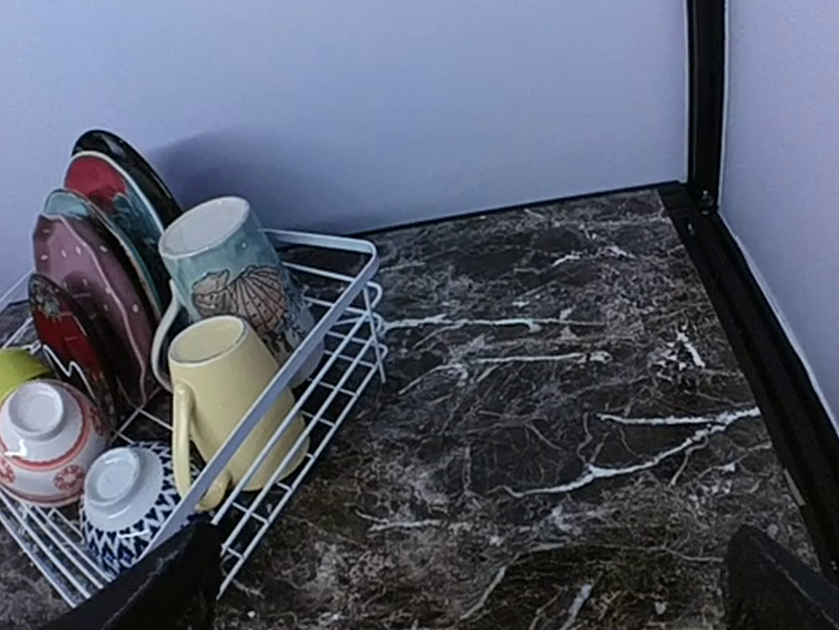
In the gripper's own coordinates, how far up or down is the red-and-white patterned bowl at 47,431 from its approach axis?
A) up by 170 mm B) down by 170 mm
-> B
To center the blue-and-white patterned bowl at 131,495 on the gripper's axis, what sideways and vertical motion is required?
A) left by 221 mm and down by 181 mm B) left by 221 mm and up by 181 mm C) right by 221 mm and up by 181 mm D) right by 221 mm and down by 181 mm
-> A
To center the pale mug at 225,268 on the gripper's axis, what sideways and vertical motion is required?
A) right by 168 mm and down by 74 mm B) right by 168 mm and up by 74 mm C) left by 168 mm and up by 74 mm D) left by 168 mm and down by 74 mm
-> D
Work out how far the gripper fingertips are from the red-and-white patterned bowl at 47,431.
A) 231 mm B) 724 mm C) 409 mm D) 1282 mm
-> C
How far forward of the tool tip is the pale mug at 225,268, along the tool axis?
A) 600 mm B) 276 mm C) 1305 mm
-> B
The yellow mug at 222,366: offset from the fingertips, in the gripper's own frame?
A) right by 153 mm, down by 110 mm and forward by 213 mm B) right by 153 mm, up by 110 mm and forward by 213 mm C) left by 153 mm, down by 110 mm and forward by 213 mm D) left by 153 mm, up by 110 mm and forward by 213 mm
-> C
